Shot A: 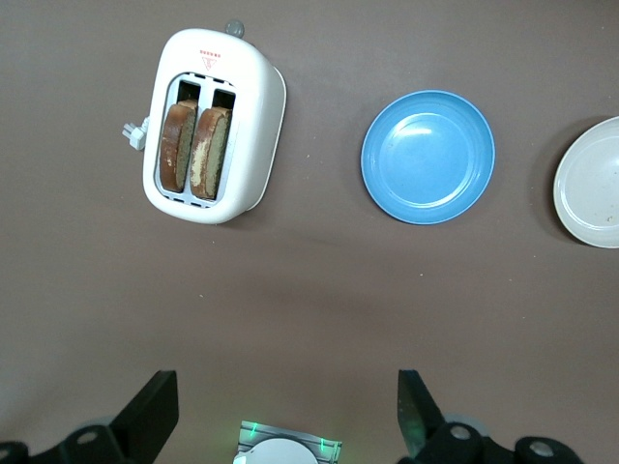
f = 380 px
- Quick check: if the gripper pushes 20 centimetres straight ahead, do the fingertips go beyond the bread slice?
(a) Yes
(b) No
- b
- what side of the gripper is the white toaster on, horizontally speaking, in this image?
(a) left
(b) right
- a
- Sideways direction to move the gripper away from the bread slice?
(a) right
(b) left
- a
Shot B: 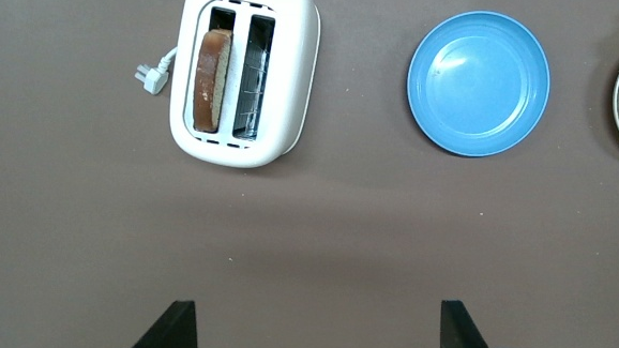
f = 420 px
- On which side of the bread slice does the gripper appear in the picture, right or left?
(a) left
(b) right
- b
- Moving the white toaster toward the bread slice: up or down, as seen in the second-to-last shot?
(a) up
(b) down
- b
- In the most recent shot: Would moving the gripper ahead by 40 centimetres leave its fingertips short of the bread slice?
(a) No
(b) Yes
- a
